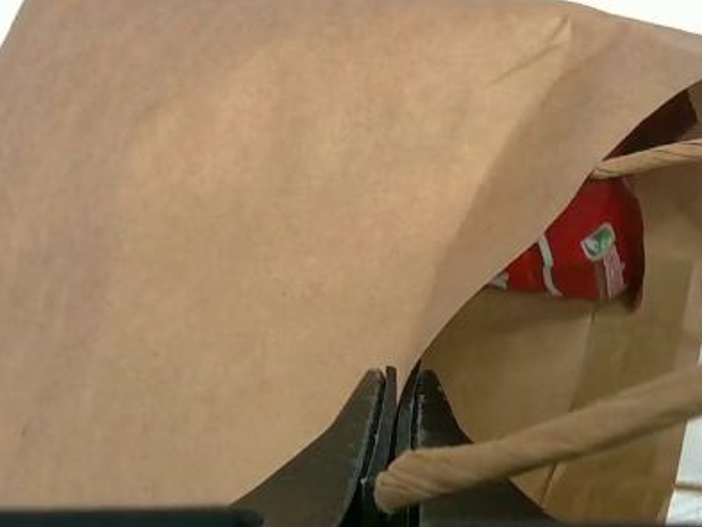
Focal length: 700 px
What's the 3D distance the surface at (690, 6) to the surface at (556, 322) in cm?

Around 22.3 centimetres.

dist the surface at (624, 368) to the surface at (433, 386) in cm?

Around 20.2 centimetres.

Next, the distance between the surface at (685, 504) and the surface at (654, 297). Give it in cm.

Around 11.7 centimetres.

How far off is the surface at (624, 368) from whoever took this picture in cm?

Around 30.6 centimetres.

